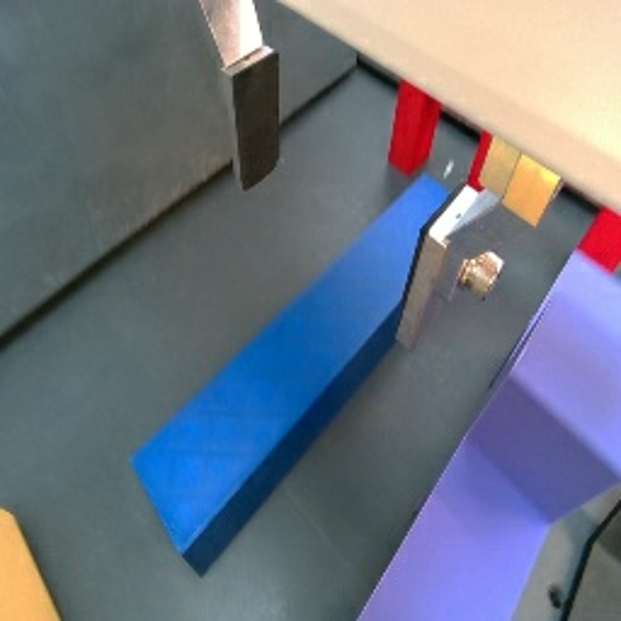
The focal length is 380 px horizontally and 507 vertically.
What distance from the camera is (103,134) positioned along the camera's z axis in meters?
0.235

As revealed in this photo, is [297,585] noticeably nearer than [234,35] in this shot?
No

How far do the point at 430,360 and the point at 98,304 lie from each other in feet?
0.660

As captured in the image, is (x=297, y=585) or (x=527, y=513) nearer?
(x=527, y=513)

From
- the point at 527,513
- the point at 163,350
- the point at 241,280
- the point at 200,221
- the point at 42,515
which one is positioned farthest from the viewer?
the point at 200,221

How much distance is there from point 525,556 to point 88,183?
258mm

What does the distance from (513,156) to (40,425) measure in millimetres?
227

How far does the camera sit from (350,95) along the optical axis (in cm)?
34.3

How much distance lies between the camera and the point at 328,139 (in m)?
0.313

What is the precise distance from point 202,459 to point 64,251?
14.6 centimetres

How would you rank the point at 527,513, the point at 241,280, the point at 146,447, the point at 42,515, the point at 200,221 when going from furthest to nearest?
the point at 200,221 > the point at 241,280 > the point at 42,515 > the point at 146,447 > the point at 527,513

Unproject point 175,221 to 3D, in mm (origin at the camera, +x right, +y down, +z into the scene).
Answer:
(-89, -48, 266)

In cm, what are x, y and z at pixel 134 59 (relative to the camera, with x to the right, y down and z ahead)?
(-10.9, -12.4, 24.4)

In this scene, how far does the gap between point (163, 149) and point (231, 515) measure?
0.621ft

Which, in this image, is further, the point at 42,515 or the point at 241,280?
the point at 241,280

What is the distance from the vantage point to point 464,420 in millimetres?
201

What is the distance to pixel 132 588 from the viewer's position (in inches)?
6.43

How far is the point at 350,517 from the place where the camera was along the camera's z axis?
0.585 feet

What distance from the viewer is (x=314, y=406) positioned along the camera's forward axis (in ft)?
0.549

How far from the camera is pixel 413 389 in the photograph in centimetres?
20.9

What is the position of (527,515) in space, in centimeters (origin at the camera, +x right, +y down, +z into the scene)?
(6.8, 4.6, 11.5)

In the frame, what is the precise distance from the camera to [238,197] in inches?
10.95

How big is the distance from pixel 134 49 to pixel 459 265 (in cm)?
23.9
